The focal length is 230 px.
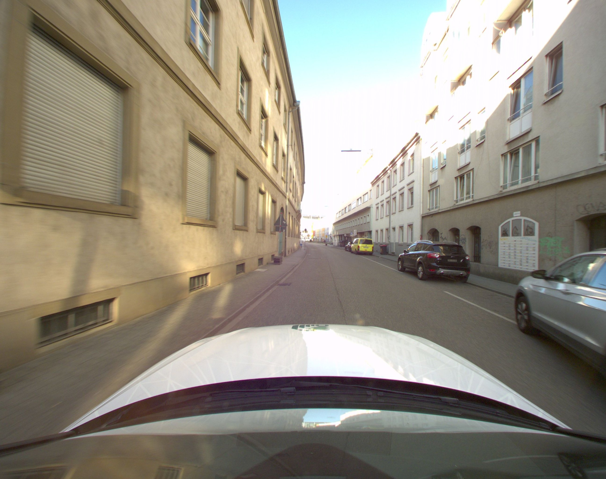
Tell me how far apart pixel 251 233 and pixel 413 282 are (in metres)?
7.11

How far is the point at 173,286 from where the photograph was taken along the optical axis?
16.6 ft

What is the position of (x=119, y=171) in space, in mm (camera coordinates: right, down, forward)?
(-3258, -1137, 3938)

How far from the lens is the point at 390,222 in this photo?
24.8 meters

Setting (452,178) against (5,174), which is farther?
(452,178)

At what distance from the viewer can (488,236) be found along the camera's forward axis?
33.2 ft

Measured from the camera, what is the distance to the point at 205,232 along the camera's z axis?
21.0 feet

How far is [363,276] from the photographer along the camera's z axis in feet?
31.9

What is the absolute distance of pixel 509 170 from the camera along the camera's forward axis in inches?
363

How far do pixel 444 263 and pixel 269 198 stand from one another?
9.58m

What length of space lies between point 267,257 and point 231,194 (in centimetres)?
583

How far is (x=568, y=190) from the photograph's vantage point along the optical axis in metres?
6.79

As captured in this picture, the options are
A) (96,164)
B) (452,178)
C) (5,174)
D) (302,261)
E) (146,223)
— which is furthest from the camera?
(302,261)

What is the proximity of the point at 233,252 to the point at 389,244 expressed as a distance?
2021cm

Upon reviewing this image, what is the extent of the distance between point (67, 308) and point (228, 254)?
191 inches

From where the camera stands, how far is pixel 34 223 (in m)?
2.69

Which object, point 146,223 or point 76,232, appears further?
point 146,223

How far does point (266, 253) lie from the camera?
13067 millimetres

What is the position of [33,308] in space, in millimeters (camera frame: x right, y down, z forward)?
(-3235, 819, 2678)

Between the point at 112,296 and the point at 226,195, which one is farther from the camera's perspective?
the point at 226,195

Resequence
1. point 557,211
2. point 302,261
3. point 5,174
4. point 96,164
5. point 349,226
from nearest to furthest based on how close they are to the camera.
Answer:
point 5,174 → point 96,164 → point 557,211 → point 302,261 → point 349,226

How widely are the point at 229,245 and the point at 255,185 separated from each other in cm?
401

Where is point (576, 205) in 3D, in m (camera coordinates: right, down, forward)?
(7.82, -0.94, 6.58)
